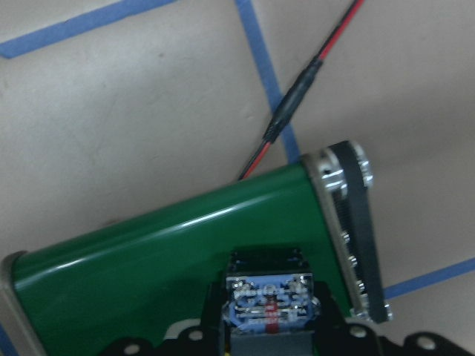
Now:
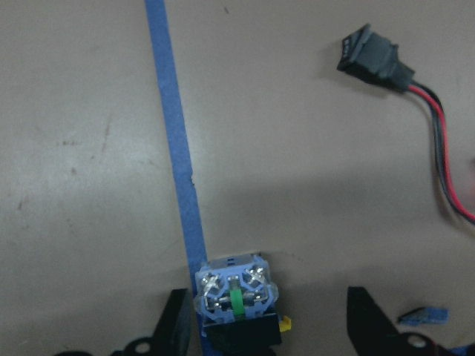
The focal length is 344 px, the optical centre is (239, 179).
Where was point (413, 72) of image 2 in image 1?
out of view
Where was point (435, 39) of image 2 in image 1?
out of view
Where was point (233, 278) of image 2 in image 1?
moved
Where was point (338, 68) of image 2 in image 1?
out of view
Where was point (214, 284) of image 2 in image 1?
moved
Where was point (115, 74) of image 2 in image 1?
out of view
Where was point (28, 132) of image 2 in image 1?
out of view
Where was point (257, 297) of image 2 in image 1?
moved
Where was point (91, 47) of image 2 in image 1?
out of view
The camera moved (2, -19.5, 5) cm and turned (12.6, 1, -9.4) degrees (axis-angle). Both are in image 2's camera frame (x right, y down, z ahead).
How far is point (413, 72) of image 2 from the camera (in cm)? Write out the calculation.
Same point in image 1: out of view, so can't triangulate
Depth ≈ 17.6 cm
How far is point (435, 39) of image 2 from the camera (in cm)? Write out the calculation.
Same point in image 1: out of view, so can't triangulate
Depth ≈ 18.6 cm
